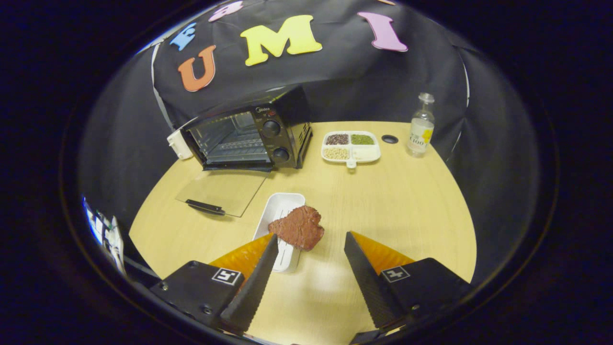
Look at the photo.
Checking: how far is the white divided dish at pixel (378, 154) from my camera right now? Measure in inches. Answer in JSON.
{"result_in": 14.5}
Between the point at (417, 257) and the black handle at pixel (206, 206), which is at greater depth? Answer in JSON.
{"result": "black handle at pixel (206, 206)"}
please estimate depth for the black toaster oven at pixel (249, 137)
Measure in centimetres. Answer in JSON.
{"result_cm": 48.4}
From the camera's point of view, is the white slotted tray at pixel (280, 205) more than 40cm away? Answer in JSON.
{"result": false}
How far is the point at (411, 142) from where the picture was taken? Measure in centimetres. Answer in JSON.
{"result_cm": 32.8}
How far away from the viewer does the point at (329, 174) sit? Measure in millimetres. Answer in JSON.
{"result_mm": 357}
